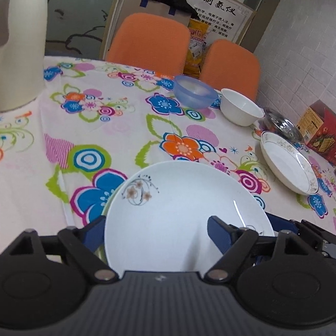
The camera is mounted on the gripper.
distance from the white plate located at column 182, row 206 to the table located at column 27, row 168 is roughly 177 mm
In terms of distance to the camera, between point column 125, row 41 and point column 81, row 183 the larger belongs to point column 125, row 41.
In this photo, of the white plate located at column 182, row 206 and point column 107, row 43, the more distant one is point column 107, row 43.
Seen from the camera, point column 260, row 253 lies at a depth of 86 mm.
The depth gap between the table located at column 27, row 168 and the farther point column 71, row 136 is 54 mm.
